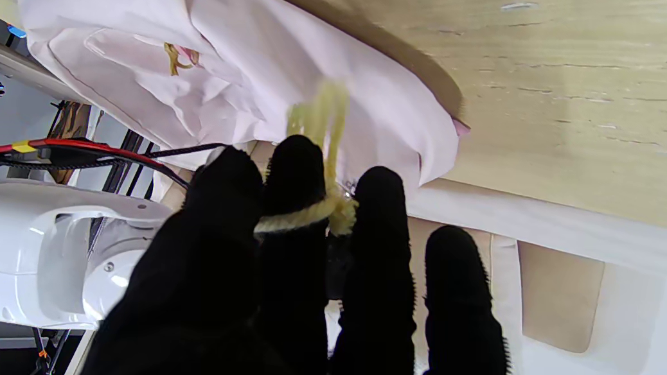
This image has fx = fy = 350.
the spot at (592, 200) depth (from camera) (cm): 43.9
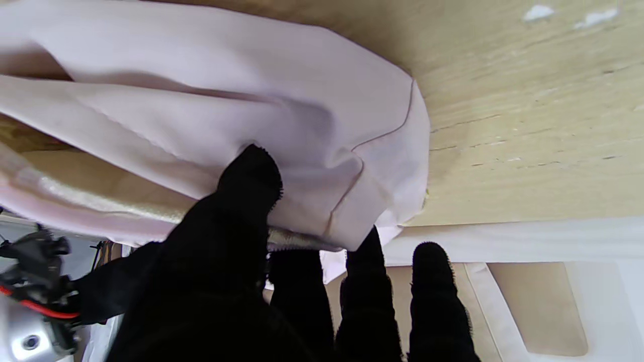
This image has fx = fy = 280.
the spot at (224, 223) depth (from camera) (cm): 7.0
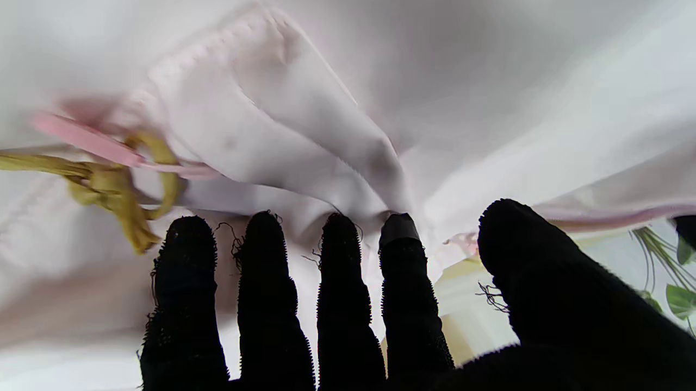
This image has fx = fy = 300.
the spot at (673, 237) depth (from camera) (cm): 78.7
